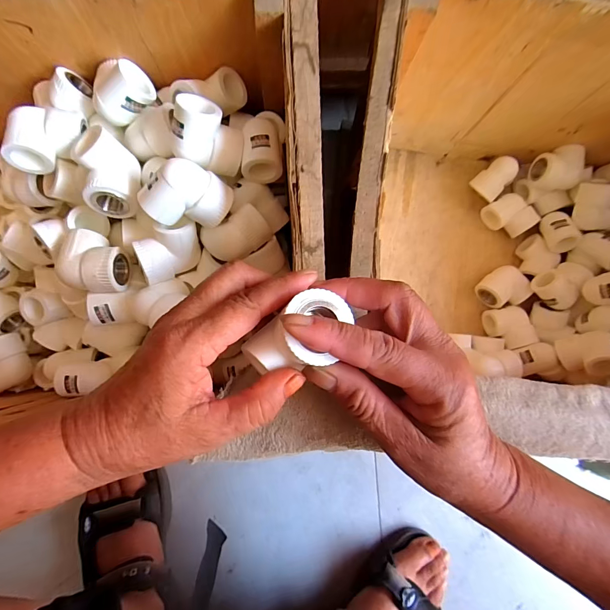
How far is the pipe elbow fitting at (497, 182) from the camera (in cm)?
47.7
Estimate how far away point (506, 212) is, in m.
0.468
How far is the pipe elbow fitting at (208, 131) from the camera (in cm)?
30.0
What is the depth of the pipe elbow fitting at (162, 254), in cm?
31.7
